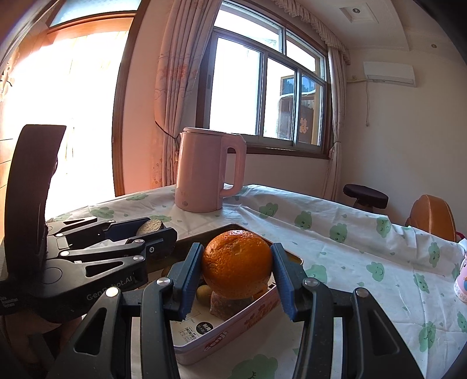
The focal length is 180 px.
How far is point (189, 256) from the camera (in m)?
0.101
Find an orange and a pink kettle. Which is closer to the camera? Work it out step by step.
Orange: at (237, 259), depth ~ 9.6 cm
Pink kettle: at (200, 191), depth ~ 45.5 cm
Depths: 9.6 < 45.5
Closer to the camera: orange
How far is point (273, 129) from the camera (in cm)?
163.7
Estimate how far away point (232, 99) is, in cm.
128.5
